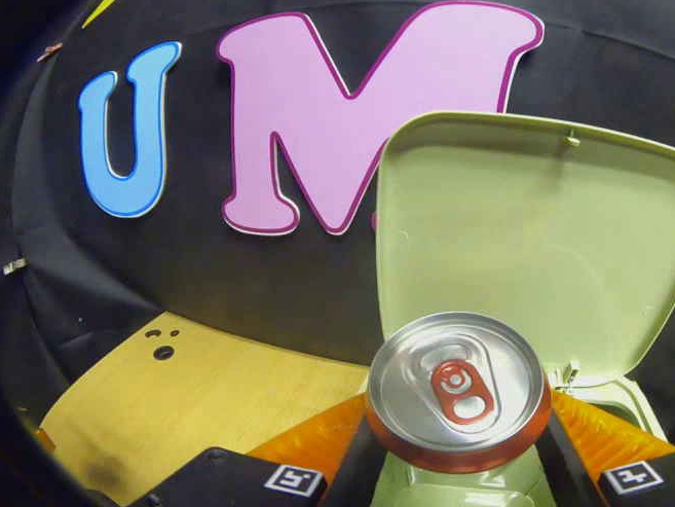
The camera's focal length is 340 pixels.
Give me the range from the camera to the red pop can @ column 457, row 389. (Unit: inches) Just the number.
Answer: 3.4
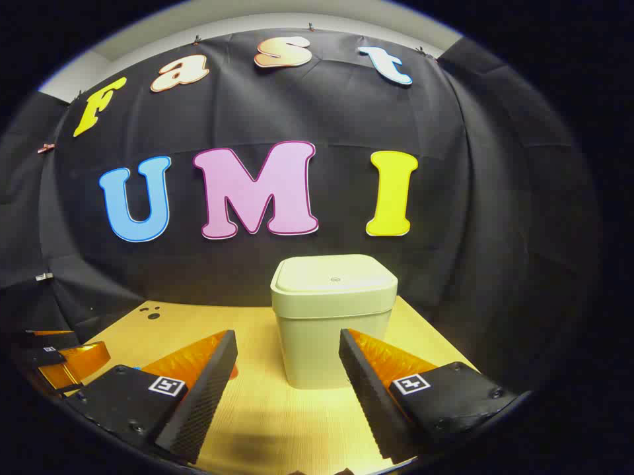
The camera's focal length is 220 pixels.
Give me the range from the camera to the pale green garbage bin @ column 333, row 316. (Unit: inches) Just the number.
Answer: 11.1
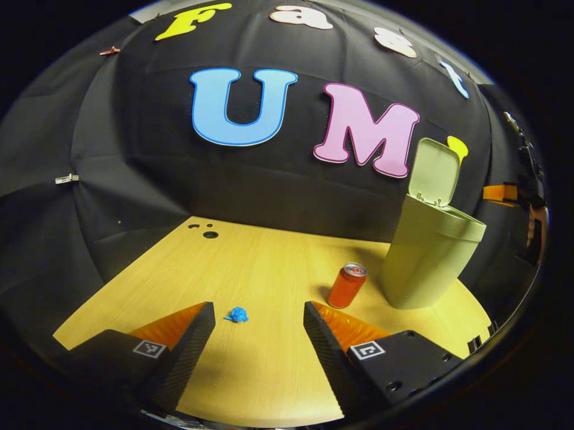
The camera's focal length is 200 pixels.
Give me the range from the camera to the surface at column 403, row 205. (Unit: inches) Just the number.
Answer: 17.7
